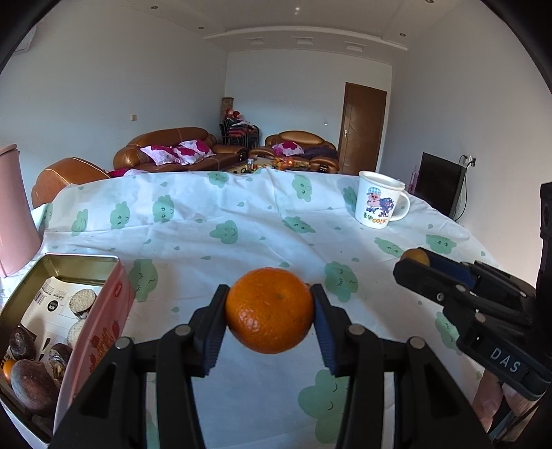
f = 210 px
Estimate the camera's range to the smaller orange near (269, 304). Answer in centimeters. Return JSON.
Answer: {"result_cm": 9.3}
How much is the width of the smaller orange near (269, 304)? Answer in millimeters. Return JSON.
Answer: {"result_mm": 43}
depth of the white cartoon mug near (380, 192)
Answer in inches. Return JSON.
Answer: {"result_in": 13.7}
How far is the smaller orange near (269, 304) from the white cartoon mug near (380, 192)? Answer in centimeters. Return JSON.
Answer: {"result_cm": 34.6}
